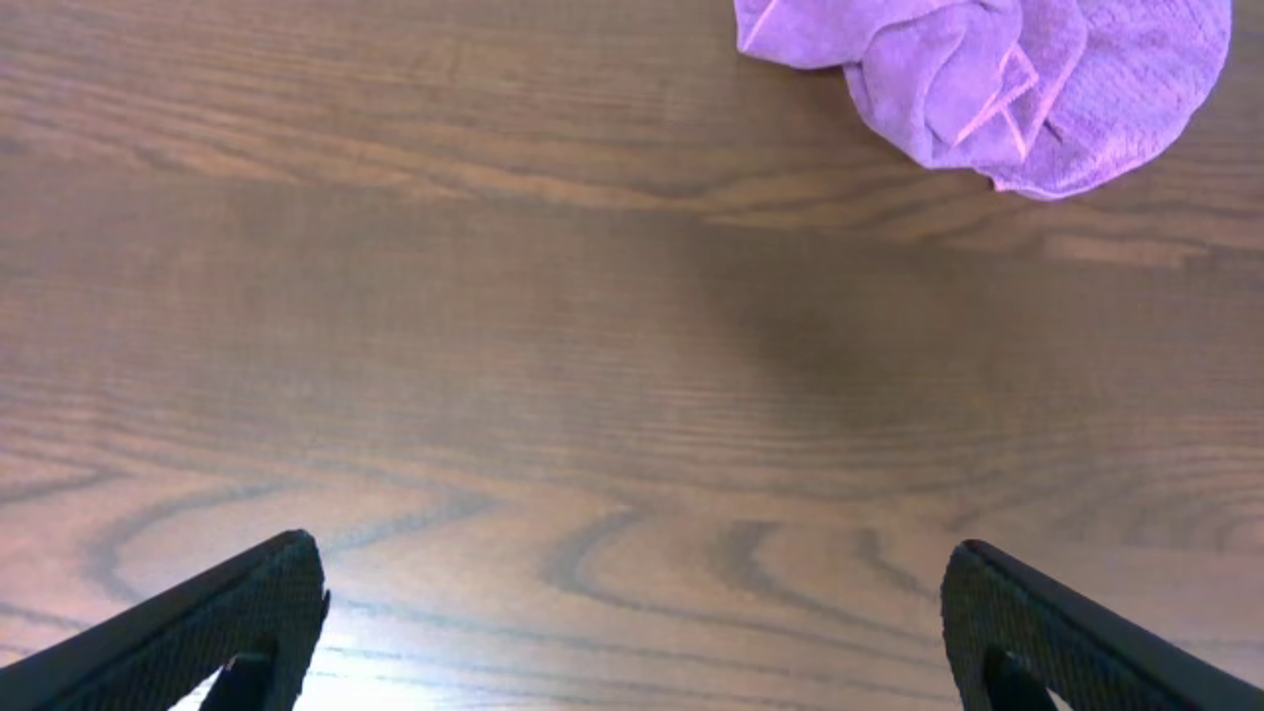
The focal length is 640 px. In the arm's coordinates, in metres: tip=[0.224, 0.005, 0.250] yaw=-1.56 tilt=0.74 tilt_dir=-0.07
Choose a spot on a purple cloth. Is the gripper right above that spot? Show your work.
Purple cloth: at (1037, 91)
Spot straight below the gripper: (590, 565)
Offset right in the picture ≈ 0.273 m
Offset up in the picture ≈ 0.283 m
Picture right, in the arm's axes = (cos(yaw), sin(yaw)) = (cos(-1.56), sin(-1.56)) = (0.011, -1.000)
Picture up, in the arm's axes = (-sin(yaw), cos(yaw)) = (1.000, 0.011)
Move = offset right × picture right + offset up × picture up = 0.273 × (0.011, -1.000) + 0.283 × (1.000, 0.011) = (0.286, -0.270) m
New position = tip + move = (0.224, 0.005) + (0.286, -0.270) = (0.510, -0.265) m
Length of the move = √(0.286² + (-0.270)²) = 0.393 m
Lined up (within 0.02 m)? 0.393 ≥ 0.02, so no
